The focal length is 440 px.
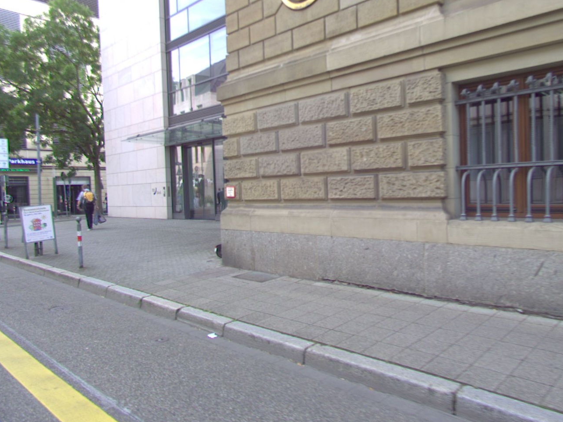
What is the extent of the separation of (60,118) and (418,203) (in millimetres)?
32470

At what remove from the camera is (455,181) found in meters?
5.09

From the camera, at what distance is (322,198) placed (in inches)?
260

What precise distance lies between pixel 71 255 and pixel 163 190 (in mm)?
10073

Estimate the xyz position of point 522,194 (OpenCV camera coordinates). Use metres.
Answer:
(2.75, -0.18, 4.72)

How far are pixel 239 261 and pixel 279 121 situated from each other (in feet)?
8.49

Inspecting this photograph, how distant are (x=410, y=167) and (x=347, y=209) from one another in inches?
44.7

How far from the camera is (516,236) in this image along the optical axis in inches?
173

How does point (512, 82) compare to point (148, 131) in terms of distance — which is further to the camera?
point (148, 131)

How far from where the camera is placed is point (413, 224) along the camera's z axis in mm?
5290

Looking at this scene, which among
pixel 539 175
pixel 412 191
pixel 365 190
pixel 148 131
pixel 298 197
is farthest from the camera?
pixel 148 131

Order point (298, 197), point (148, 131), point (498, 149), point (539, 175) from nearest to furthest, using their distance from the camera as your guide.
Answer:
point (539, 175), point (498, 149), point (298, 197), point (148, 131)

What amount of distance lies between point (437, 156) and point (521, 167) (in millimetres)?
950

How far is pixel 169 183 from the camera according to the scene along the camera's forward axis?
2100 cm

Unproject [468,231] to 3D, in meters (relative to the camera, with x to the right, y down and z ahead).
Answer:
(2.13, 0.23, 4.80)

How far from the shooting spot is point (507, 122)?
470 centimetres

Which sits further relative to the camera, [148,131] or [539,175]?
[148,131]

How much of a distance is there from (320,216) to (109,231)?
13.0 m

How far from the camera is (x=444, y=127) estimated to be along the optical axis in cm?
503

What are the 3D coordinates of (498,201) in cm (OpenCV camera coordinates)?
(255, -10, 490)

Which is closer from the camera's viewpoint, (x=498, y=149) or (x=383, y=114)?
(x=498, y=149)

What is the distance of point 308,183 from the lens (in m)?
6.71

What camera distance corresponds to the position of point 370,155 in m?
5.83
